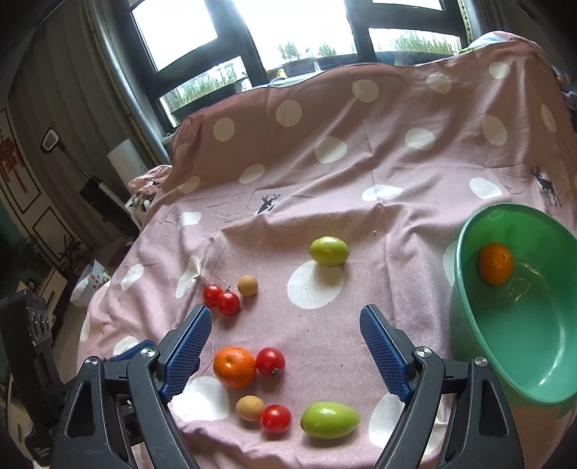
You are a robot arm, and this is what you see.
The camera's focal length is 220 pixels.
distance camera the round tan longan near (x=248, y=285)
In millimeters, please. About 266 millimeters.
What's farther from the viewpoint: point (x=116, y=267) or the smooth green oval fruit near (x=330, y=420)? Point (x=116, y=267).
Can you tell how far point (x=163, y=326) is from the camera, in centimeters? About 24.5 centimeters.
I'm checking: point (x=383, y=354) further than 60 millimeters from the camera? Yes.
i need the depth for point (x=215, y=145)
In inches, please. About 21.8 inches.
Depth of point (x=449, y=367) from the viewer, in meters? About 0.061 meters.
